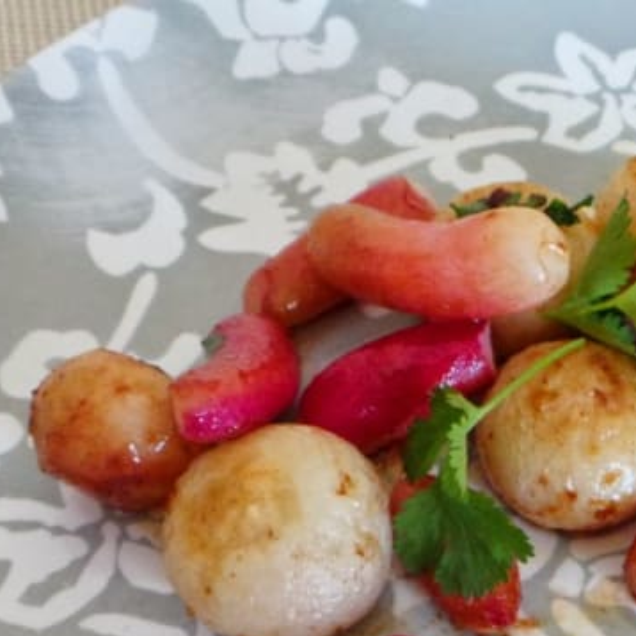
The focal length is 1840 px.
farther from camera: the surface at x=560, y=377 than the surface at x=377, y=153? Reply YES or NO. NO
I need to know which is nearer the camera, the coriander sprig at x=452, y=503 or the surface at x=7, y=39. Looks like the coriander sprig at x=452, y=503.
Estimate the true distance between the caramelized vegetable at x=109, y=429 and the surface at x=299, y=629. Round it. approx 2in
Can you tell if the caramelized vegetable at x=109, y=429 is more than 30in away from the camera? Reply YES or NO. NO
